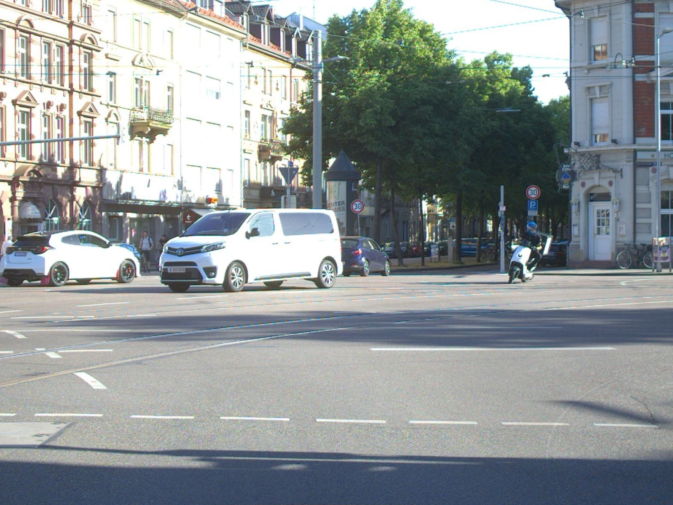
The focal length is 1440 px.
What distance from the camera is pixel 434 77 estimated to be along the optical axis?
69592 mm

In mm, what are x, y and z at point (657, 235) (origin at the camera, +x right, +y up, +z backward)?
(12772, 663, -57670)

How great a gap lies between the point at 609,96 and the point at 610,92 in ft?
1.02

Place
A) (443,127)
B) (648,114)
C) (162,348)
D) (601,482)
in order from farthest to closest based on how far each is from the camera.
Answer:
(443,127) > (648,114) > (162,348) > (601,482)

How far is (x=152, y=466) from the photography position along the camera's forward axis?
28.9ft

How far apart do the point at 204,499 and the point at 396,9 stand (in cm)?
6324

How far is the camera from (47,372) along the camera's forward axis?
14027mm

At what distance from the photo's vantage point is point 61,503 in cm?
772

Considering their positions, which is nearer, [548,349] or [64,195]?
[548,349]

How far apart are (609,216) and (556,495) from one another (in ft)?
171

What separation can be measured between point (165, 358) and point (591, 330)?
685 cm

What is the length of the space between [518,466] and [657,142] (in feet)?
164

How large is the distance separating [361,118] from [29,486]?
2351 inches

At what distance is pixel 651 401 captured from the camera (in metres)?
12.4

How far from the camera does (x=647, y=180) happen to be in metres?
57.6

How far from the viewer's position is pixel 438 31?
70757 millimetres

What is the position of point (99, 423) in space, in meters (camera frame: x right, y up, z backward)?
(-1.73, -1.24, -10.53)

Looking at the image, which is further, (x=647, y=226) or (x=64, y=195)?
(x=64, y=195)

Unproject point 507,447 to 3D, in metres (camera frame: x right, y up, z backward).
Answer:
(1.16, -1.31, -9.80)

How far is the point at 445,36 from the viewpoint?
7030cm

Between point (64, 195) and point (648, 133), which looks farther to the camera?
point (64, 195)

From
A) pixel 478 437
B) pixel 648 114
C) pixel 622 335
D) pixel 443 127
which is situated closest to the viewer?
pixel 478 437

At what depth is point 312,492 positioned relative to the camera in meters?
8.21
